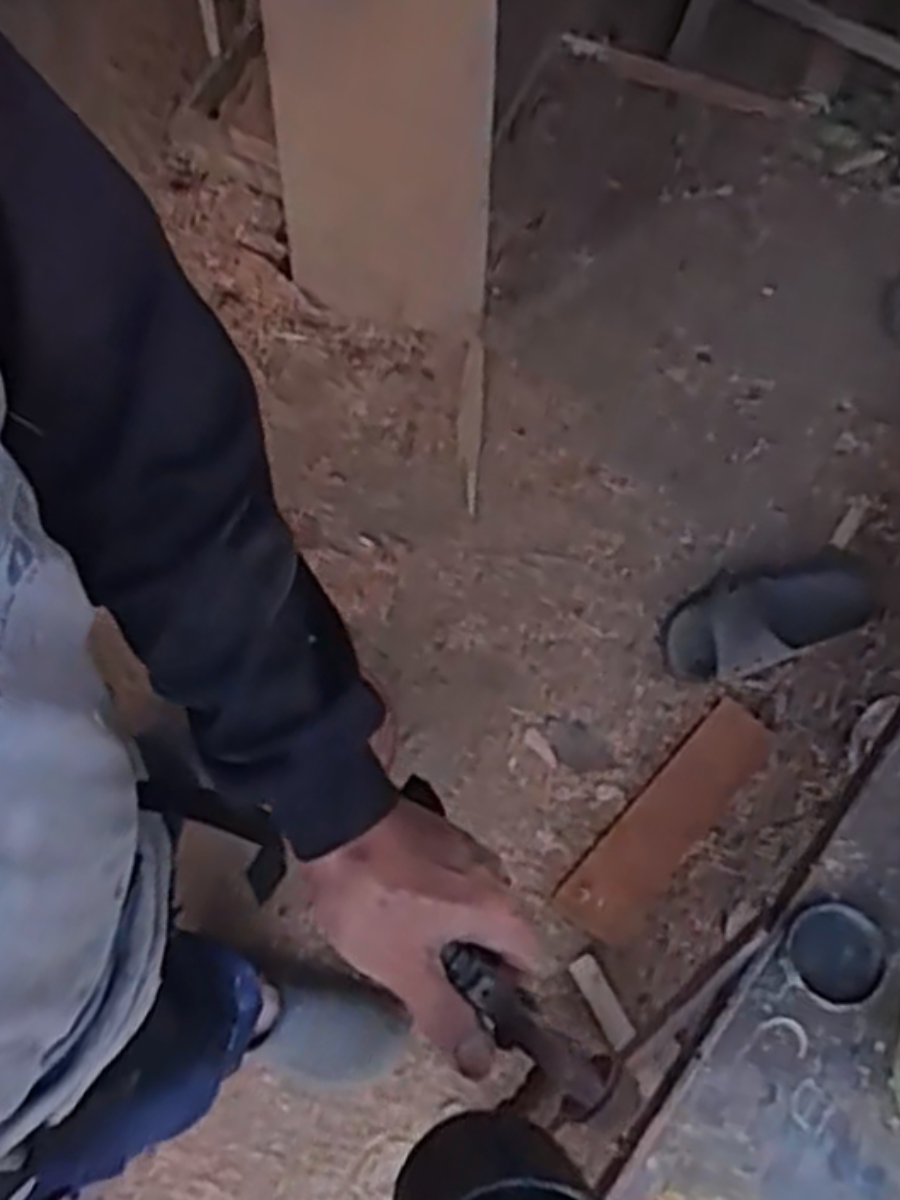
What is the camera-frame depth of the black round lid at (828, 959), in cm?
91.6
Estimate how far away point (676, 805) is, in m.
1.397
